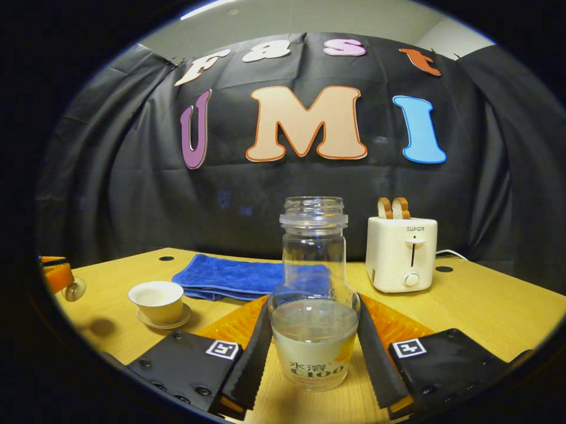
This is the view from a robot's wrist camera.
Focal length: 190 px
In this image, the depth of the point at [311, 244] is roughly 10.0 cm.
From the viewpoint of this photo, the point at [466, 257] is 41.2 cm away.
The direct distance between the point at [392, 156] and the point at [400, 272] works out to 38.5 cm.
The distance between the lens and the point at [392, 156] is 46.8 cm.
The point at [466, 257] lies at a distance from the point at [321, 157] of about 66.5 cm.
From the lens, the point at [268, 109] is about 54.1 cm away.
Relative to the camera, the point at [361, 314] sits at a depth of 10.0 cm.
